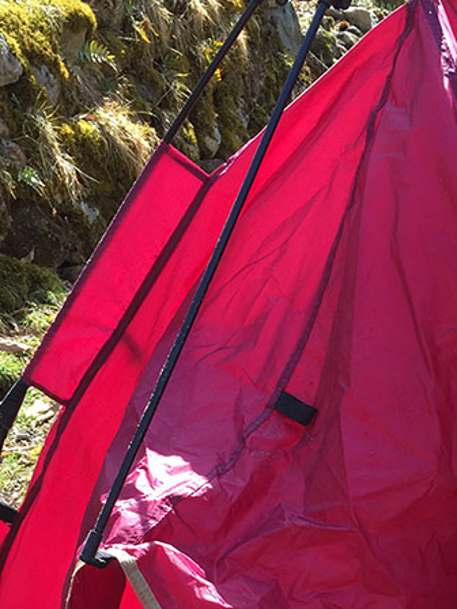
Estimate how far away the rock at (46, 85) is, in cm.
594.5
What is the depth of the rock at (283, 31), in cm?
781.1
